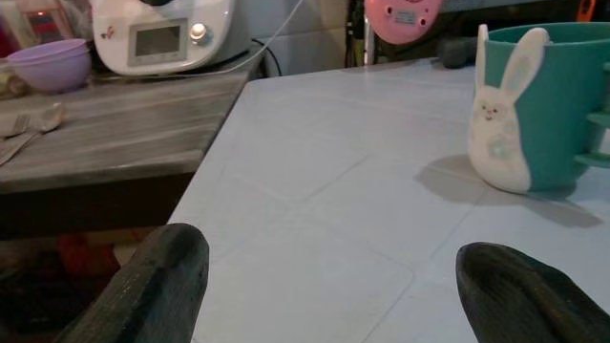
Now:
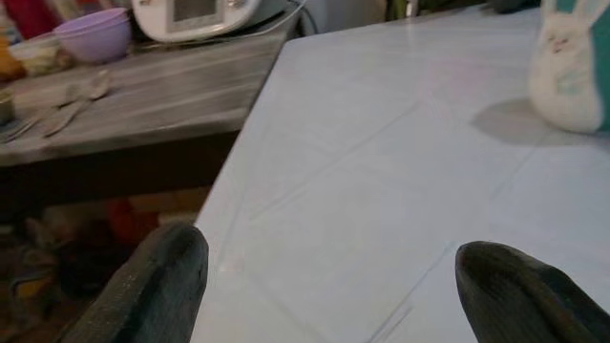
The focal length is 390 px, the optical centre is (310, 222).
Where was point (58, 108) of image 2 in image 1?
[5, 139]
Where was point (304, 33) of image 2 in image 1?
[267, 74]
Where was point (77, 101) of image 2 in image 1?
[26, 133]
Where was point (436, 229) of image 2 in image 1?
[377, 290]
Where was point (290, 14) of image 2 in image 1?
[254, 54]
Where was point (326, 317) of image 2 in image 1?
out of view
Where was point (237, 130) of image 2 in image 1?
[191, 172]
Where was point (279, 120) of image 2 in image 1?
[233, 165]
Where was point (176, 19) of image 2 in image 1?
[137, 54]
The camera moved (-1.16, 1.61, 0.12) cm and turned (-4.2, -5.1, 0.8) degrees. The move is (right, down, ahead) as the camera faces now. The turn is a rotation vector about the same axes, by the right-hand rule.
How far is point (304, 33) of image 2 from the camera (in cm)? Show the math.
In image 1: (267, 74)
Lens distortion: small
Corrected for the turn = (267, 74) rotated by (4.2, 5.1, -0.8) degrees = (299, 42)
Parallax in y = 42 - 33 = 9 px, too small to triangulate
Depth by eye ≈ 88.4 cm
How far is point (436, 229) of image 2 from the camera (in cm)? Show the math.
In image 1: (377, 290)
Lens distortion: small
Corrected for the turn = (377, 290) rotated by (4.2, 5.1, -0.8) degrees = (413, 261)
Parallax in y = 261 - 229 = 32 px
Pixels from centre = 261 - 222 = 39 px
Depth = (focal length * move down - pixels from centre * move ahead) / parallax = (390 * 1.61 - 39 * 0.12) / 32 = (627.9 - 4.68) / 32 = 623.22 / 32 = 19.5 cm
